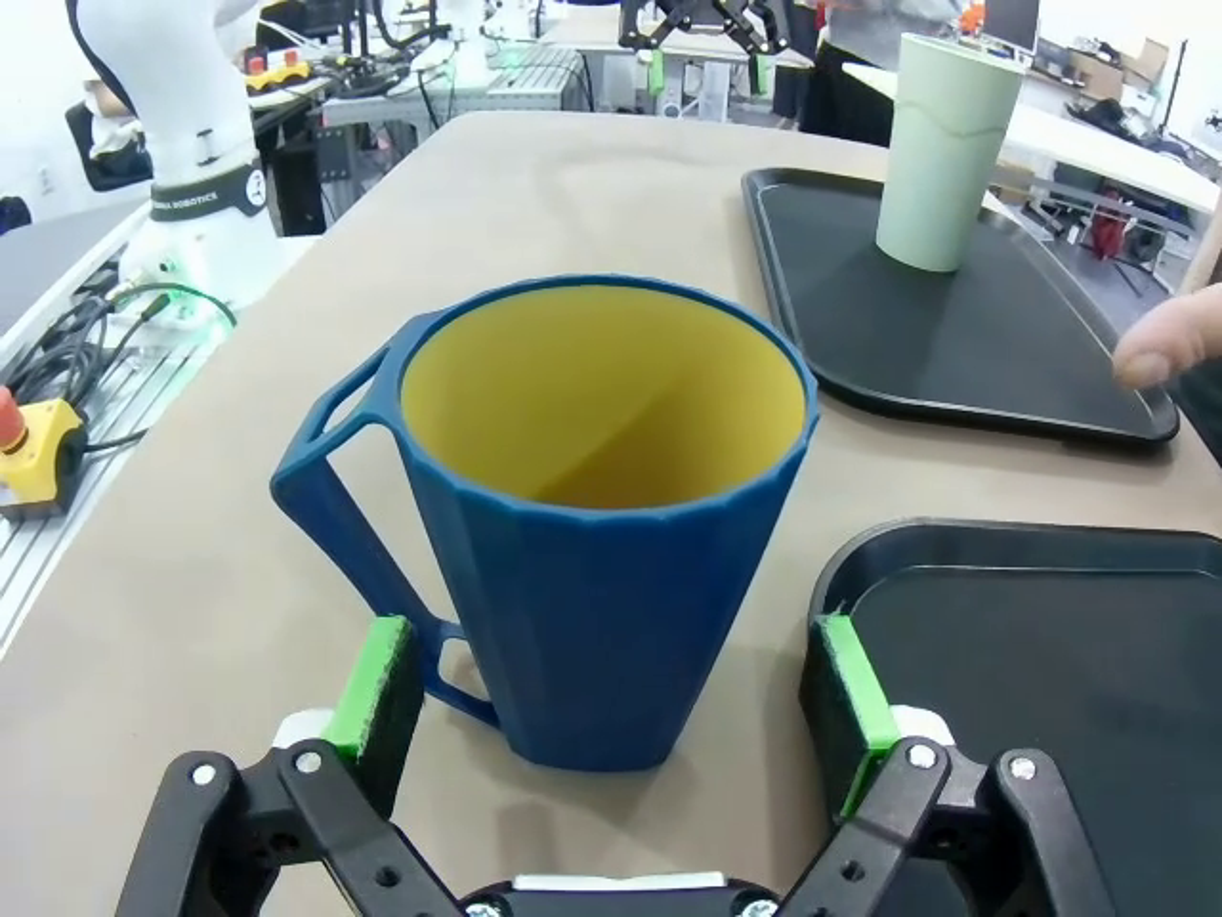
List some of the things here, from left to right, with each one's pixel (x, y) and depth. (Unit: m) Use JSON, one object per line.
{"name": "blue mug", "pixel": [600, 469], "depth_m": 0.183}
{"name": "light green cup", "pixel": [955, 104], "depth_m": 0.359}
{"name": "black tray", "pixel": [1009, 341], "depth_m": 0.381}
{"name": "black tray", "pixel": [1095, 650], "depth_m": 0.214}
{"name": "cardboard box", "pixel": [1102, 81], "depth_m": 2.969}

